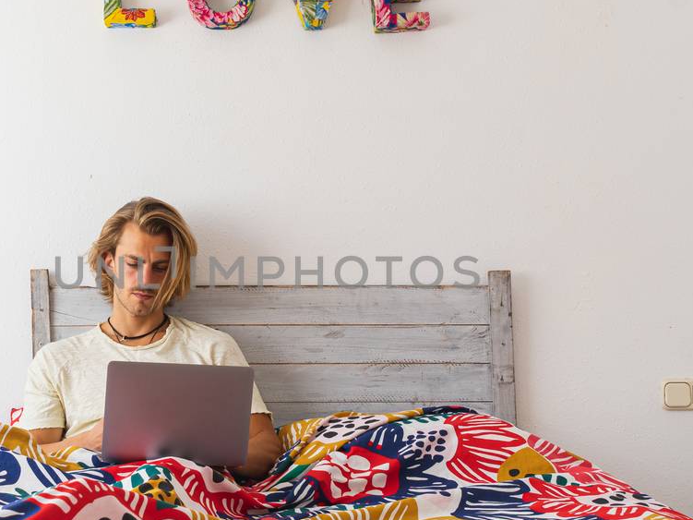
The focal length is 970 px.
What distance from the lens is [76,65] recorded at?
264 centimetres

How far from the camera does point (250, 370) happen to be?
1895mm

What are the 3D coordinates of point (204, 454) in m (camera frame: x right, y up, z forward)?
(-0.28, -0.38, 1.87)

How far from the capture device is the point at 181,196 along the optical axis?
2652mm

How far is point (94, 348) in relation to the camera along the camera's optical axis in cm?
244

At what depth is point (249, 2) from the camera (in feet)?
8.68

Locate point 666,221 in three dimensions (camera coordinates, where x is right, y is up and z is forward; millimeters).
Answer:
(872, 106, 2758)

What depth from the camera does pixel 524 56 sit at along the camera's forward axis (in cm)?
275

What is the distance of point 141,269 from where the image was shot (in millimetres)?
2420

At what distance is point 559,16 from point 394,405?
1166mm

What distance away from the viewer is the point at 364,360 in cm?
262

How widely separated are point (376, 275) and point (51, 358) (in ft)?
2.93

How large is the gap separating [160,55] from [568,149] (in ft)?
3.79

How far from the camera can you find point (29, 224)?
2.61 metres

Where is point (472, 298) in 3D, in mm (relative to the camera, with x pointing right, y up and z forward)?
(337, -105, 2671)

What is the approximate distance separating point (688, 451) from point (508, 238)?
2.47ft

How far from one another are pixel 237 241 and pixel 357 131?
448 millimetres

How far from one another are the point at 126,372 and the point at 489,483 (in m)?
0.82
